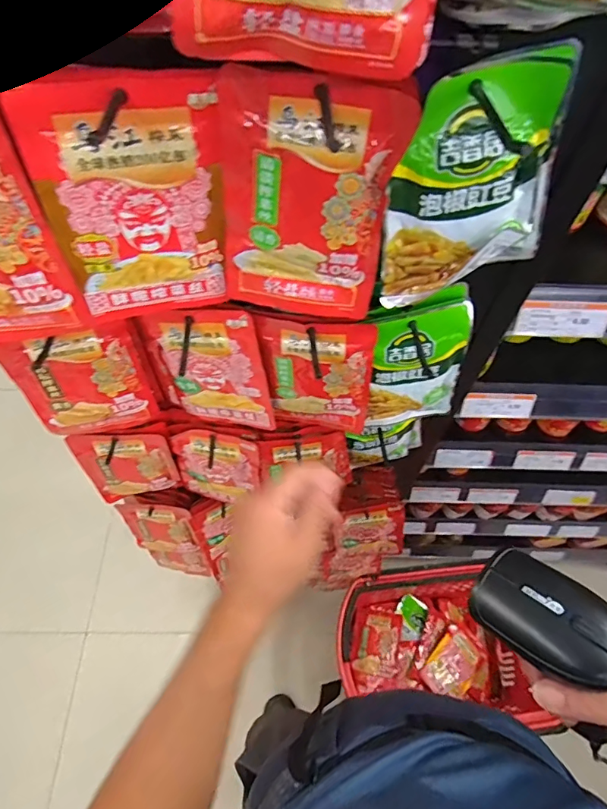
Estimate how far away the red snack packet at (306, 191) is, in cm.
31.1
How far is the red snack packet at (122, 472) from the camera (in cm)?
59.2
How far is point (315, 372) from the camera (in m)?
0.456
